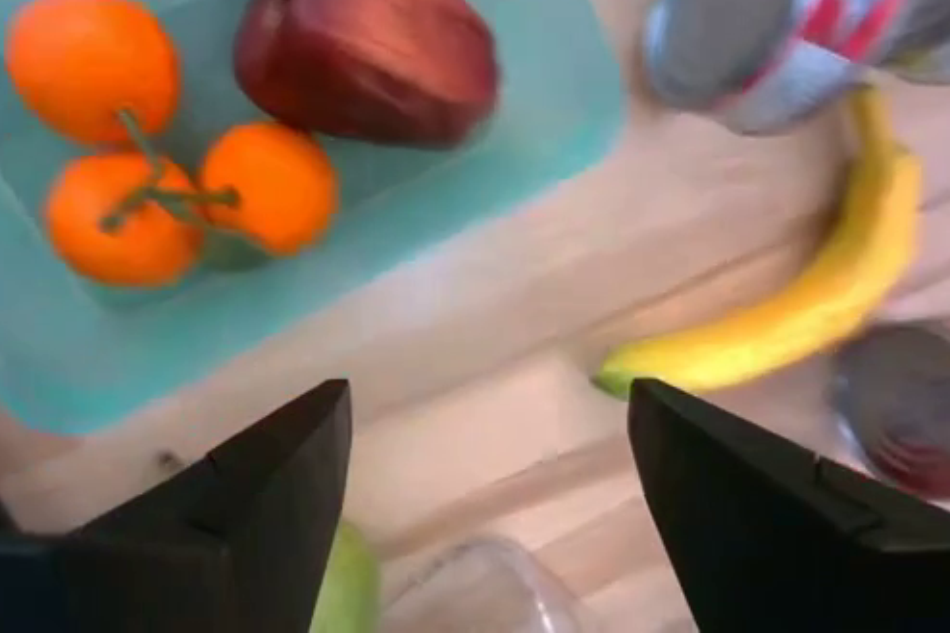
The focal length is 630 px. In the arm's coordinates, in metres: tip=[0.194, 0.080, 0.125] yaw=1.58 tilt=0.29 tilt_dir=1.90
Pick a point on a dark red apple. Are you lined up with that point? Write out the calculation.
Dark red apple: pixel (368, 47)
Going straight down, the gripper lands at: (365, 251)
Gap right in the image ~ -0.007 m
Gap up in the image ~ 0.068 m
Image right, in the arm's axes = (cos(yaw), sin(yaw)) = (cos(1.58), sin(1.58)) = (-0.009, 1.000)
Image up, in the arm's axes = (-sin(yaw), cos(yaw)) = (-1.000, -0.009)
Move = gap right * image right + gap up * image up = -0.007 * (-0.009, 1.000) + 0.068 * (-1.000, -0.009) = (-0.068, -0.008) m
Target = tip + move = (0.194, 0.080) + (-0.068, -0.008) = (0.126, 0.072) m
Distance to move = sqrt((-0.068)**2 + (-0.008)**2) = 0.068 m
Lined up (within 0.02 m)? 0.068 >= 0.02, so no
